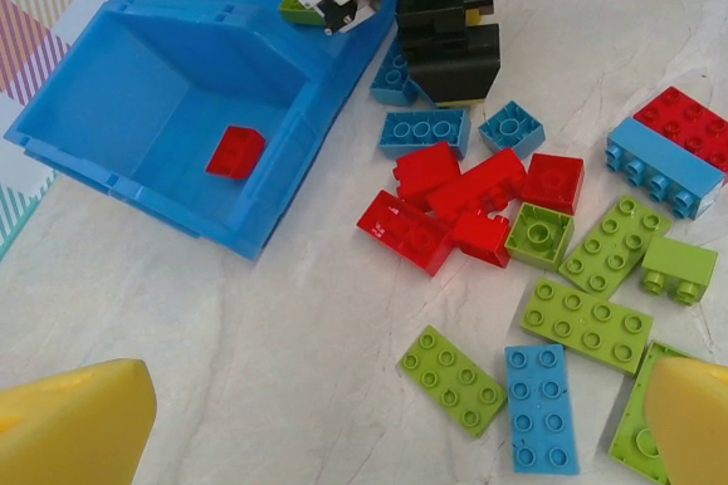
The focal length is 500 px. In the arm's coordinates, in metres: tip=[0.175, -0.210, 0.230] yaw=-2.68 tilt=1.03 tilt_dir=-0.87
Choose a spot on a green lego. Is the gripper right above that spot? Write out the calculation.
Green lego: pixel (612, 248)
Spot straight below the gripper: (541, 445)
Error right in the picture ~ 0.057 m
Error up in the picture ~ 0.103 m
Picture right, in the arm's axes = (cos(yaw), sin(yaw)) = (cos(-2.68), sin(-2.68)) = (-0.895, -0.445)
Picture up, in the arm's axes = (-sin(yaw), cos(yaw)) = (0.445, -0.895)
Move = error right * picture right + error up * picture up = 0.057 * (-0.895, -0.445) + 0.103 * (0.445, -0.895) = (-0.005, -0.118) m
New position = tip + move = (0.175, -0.210) + (-0.005, -0.118) = (0.170, -0.328) m
Distance to move = sqrt((-0.005)**2 + (-0.118)**2) = 0.118 m
Lined up (within 0.02 m)? 0.118 >= 0.02, so no
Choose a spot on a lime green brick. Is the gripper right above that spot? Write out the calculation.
Lime green brick: pixel (677, 267)
Spot straight below the gripper: (541, 445)
Error right in the picture ~ 0.083 m
Error up in the picture ~ 0.078 m
Picture right, in the arm's axes = (cos(yaw), sin(yaw)) = (cos(-2.68), sin(-2.68)) = (-0.895, -0.445)
Picture up, in the arm's axes = (-sin(yaw), cos(yaw)) = (0.445, -0.895)
Move = error right * picture right + error up * picture up = 0.083 * (-0.895, -0.445) + 0.078 * (0.445, -0.895) = (-0.040, -0.107) m
New position = tip + move = (0.175, -0.210) + (-0.040, -0.107) = (0.135, -0.317) m
Distance to move = sqrt((-0.040)**2 + (-0.107)**2) = 0.114 m
Lined up (within 0.02 m)? 0.114 >= 0.02, so no
